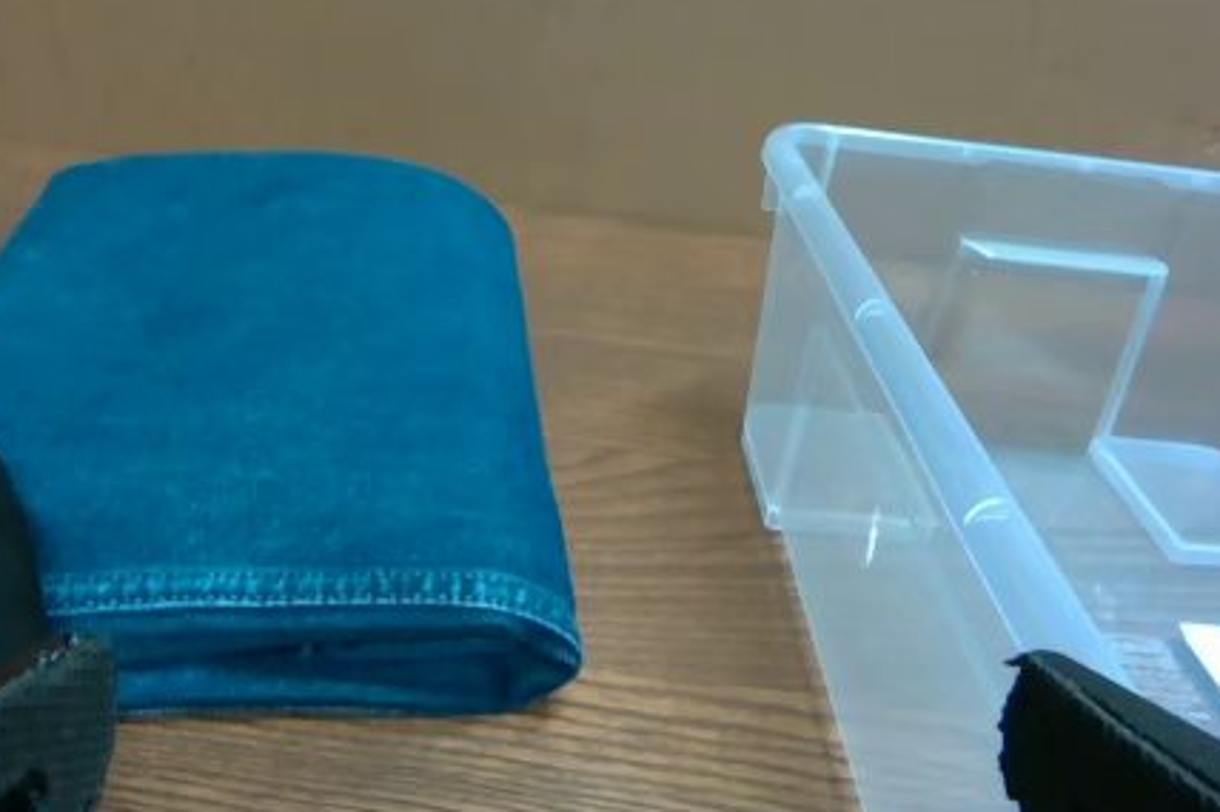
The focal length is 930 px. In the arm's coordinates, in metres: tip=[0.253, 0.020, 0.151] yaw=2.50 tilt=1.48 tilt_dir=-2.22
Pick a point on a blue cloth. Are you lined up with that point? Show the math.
Blue cloth: at (226, 354)
Spot straight below the gripper: below the picture
Error right in the picture ≈ -0.105 m
Error up in the picture ≈ 0.215 m
Picture right, in the arm's axes = (cos(yaw), sin(yaw)) = (cos(2.50), sin(2.50)) = (-0.801, 0.598)
Picture up, in the arm's axes = (-sin(yaw), cos(yaw)) = (-0.598, -0.801)
Move = error right × picture right + error up × picture up = -0.105 × (-0.801, 0.598) + 0.215 × (-0.598, -0.801) = (-0.044, -0.235) m
Goal = tip + move = (0.253, 0.020) + (-0.044, -0.235) = (0.209, -0.215) m
Length of the move = √((-0.044)² + (-0.235)²) = 0.239 m
Lined up (within 0.02 m)? 0.239 ≥ 0.02, so no
